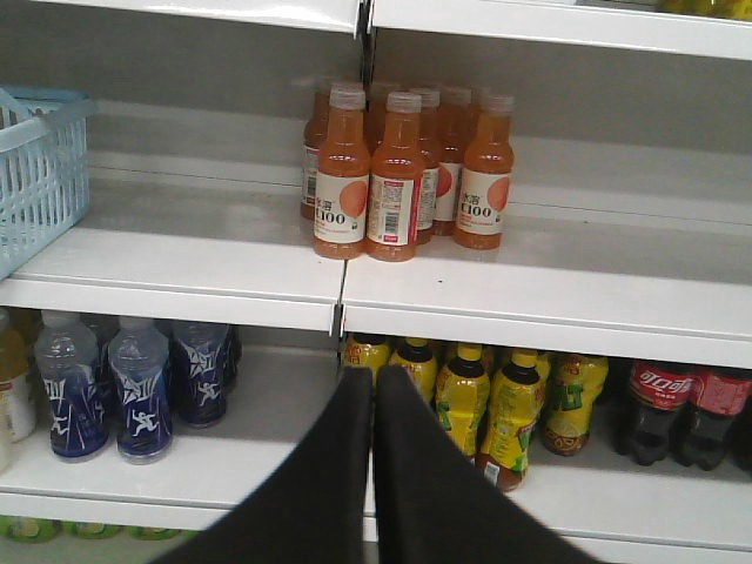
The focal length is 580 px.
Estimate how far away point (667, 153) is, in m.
0.880
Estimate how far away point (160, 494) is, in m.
0.734
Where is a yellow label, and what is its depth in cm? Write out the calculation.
Position in the image: (461, 396)
Edge pixels: (436, 407), (481, 415)
Size in the image = sqrt((481 - 436)**2 + (415 - 407)**2) = 46 px
Physical size ~ 5.8 cm
Depth = focal length * physical size / size in the image = 580 * 5.8 / 46 = 73.1 cm
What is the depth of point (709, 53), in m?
0.490
